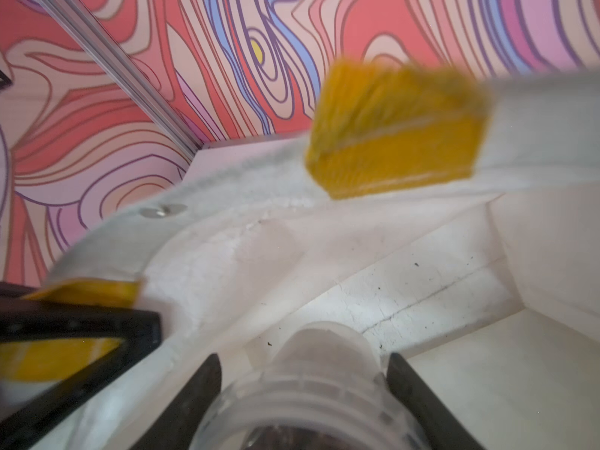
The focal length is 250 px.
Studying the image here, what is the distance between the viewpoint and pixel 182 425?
0.064 meters

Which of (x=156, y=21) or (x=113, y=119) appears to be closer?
(x=156, y=21)

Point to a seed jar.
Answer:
(316, 393)

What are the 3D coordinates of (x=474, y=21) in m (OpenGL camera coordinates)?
(0.208, 0.226, -0.298)

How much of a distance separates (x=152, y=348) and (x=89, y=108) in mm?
516

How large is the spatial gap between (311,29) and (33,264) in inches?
21.28

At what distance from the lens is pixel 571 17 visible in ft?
0.888

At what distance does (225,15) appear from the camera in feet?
1.224

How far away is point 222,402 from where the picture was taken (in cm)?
7.5

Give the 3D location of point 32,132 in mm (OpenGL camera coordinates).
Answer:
(-416, 135, -394)

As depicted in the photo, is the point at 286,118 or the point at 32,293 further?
the point at 286,118

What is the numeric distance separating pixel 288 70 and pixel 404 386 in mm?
443

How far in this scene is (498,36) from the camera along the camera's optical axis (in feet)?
0.992

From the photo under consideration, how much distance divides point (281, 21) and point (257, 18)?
3.6 cm

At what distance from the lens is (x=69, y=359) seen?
0.103m

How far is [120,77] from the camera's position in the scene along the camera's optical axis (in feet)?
1.595

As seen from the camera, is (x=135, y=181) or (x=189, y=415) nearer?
(x=189, y=415)

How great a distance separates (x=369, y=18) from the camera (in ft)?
1.067
